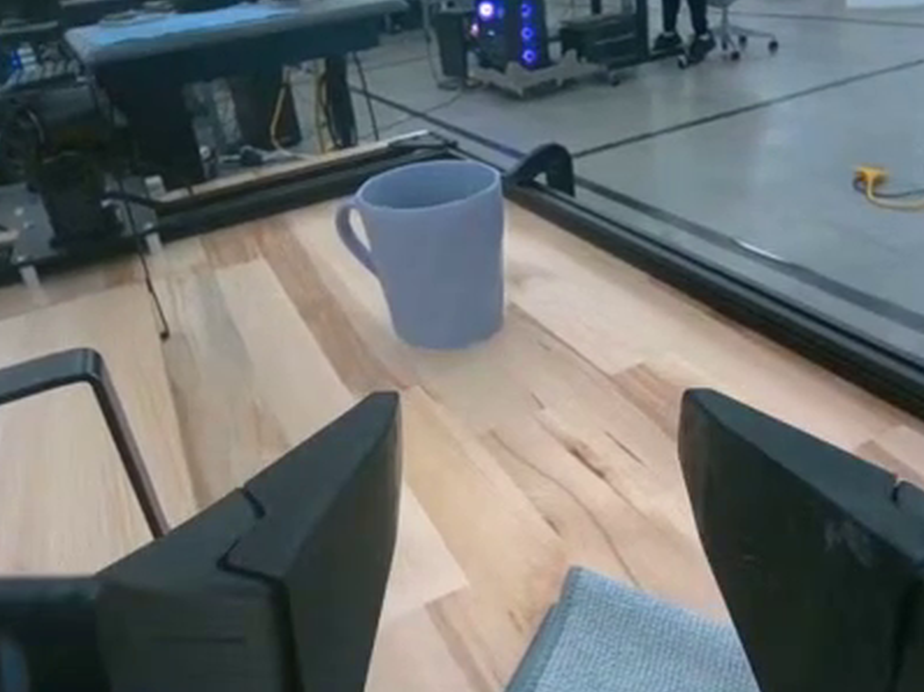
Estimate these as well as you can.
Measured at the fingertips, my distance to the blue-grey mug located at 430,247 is 13.2 inches.
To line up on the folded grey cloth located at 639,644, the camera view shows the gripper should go down.
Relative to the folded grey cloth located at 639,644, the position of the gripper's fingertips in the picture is higher.
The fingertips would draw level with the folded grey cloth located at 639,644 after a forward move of 3.8 inches.
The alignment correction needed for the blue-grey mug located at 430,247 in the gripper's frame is 1.3 inches to the left and 3.1 inches down.
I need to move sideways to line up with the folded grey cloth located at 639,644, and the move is 1.8 inches to the right.
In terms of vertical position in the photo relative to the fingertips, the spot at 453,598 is further down.
